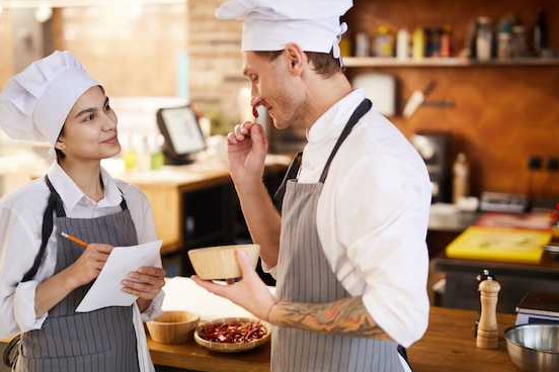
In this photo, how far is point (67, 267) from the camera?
203cm

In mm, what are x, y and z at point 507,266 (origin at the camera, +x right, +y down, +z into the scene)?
(1161, 409, 3782)

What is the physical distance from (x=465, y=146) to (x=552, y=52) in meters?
0.99

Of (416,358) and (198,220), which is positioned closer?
(416,358)

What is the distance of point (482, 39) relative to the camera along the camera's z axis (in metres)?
5.65

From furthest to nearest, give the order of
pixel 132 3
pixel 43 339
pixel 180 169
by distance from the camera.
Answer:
1. pixel 132 3
2. pixel 180 169
3. pixel 43 339

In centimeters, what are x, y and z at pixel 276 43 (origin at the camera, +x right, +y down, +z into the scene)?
(-1, -31, 165)

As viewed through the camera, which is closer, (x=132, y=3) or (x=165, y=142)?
(x=165, y=142)

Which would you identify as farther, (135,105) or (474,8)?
(135,105)

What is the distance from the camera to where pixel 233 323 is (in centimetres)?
236

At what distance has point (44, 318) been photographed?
6.46ft

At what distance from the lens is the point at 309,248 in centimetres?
167

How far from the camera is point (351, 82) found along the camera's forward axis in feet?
20.9

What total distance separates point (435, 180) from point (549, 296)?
11.7ft

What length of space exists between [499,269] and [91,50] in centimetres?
562

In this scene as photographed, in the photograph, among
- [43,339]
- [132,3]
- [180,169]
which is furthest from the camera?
[132,3]

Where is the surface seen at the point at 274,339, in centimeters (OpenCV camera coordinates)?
(-1, 38, 185)

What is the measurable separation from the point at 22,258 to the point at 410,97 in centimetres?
467

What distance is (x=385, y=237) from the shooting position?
1.45 m

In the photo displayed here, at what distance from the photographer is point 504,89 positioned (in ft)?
19.3

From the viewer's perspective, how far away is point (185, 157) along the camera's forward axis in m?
5.47

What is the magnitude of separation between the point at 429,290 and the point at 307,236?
304 cm

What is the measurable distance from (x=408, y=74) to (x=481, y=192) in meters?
1.14
